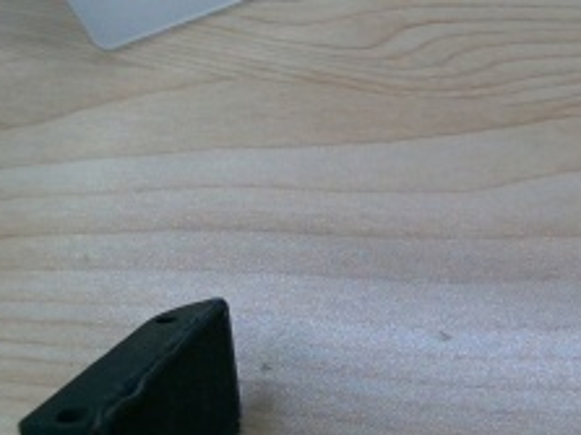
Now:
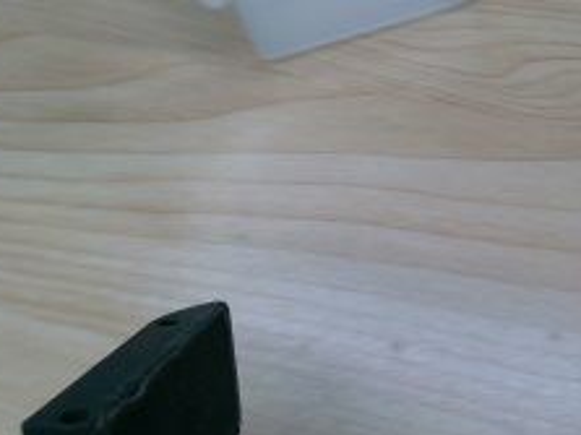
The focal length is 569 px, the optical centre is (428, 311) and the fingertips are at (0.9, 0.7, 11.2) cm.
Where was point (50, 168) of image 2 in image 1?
out of view
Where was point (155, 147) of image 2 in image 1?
out of view
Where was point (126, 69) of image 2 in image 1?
out of view
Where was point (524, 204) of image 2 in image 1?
[407, 189]
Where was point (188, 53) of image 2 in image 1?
[12, 47]
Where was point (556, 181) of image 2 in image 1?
[440, 159]
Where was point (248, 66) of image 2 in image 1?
[86, 57]
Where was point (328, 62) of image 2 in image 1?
[178, 46]
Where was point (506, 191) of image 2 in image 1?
[386, 176]
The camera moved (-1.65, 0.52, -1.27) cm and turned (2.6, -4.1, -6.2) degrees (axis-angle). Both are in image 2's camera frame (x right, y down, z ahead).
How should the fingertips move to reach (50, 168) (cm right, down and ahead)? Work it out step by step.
Same point in image 1: out of view, so can't triangulate
Depth ~ 14.3 cm
Right of the camera = (x - centre x) * depth / focal length = (50 - 428) * 14.3 / 569 = -9.5 cm
Down from the camera = (y - centre y) * depth / focal length = (168 - 311) * 14.3 / 569 = -3.6 cm
Offset = (right, down, depth) - fingertips = (-9.5, -3.6, 14.3) - (0.9, 0.7, 11.2) = (-10.4, -4.3, 3.1) cm
Between the fingers? no
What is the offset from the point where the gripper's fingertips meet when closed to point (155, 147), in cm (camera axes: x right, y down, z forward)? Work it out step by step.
Same point in image 1: out of view, so can't triangulate
Depth ~ 14.6 cm
Right of the camera = (x - centre x) * depth / focal length = (155 - 428) * 14.6 / 569 = -7.0 cm
Down from the camera = (y - centre y) * depth / focal length = (147 - 311) * 14.6 / 569 = -4.2 cm
Offset = (right, down, depth) - fingertips = (-7.0, -4.2, 14.6) - (0.9, 0.7, 11.2) = (-7.9, -4.9, 3.4) cm
Between the fingers? no
